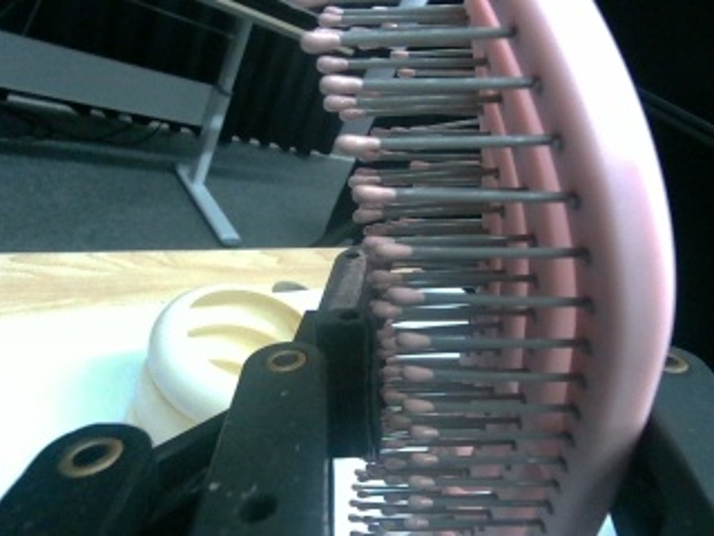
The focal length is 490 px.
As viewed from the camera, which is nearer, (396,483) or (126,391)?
(396,483)

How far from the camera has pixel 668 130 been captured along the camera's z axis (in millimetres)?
1011

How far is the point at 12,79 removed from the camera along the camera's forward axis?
1426mm

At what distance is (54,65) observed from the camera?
1.45 m

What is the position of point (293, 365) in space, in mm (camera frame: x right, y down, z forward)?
(-10, 15, 77)

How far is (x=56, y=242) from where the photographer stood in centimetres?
135.4

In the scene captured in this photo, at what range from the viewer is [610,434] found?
6.1cm

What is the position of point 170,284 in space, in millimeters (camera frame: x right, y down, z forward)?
(-167, 15, 455)

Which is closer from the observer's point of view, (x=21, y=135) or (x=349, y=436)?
(x=349, y=436)

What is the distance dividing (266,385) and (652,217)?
0.06 m

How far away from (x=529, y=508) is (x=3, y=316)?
0.40 metres

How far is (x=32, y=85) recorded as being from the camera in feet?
4.79

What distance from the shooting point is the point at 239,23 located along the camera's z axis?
1.56 metres

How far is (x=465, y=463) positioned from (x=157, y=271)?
17.49 inches

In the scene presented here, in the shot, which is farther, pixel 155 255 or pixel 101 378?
pixel 155 255

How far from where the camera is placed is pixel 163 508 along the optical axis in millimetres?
63

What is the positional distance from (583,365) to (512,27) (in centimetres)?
4.4
